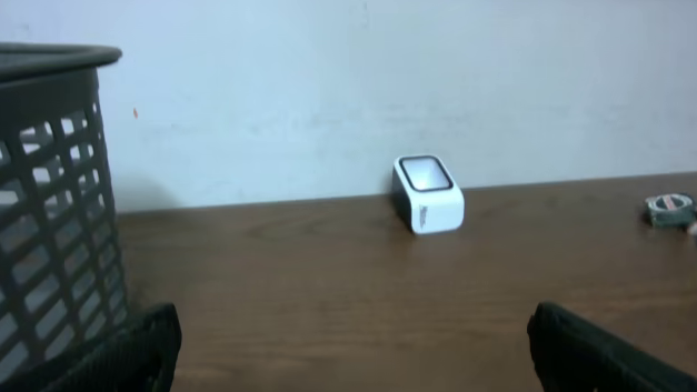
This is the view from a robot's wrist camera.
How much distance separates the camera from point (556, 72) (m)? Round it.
0.64

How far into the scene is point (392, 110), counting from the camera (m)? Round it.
0.62

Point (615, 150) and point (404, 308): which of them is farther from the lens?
point (615, 150)

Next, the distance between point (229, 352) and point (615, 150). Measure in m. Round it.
0.80

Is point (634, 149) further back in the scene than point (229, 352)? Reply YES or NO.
YES

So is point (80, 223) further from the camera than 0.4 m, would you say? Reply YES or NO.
NO

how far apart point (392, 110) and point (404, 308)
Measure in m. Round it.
0.34

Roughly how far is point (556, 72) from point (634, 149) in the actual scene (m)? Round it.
0.27

